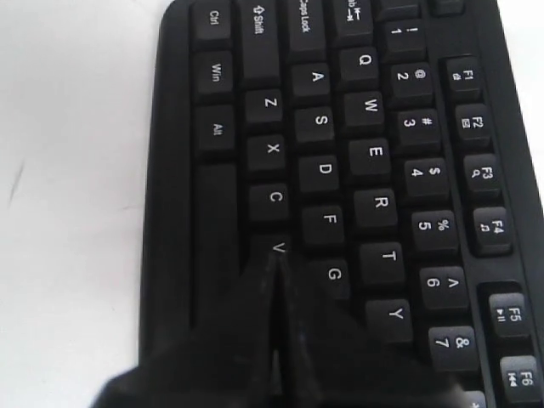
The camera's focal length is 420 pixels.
Operator: if the hand moves 0.07 metres straight ahead, does it still fall short of the keyboard seen at <374, 153>
Write 1 for yes and 0 for no.
Robot: 0
Operator: does the gripper need to shift right to line up with the keyboard seen at <374, 153>
Write 1 for yes and 0 for no.
Robot: 1
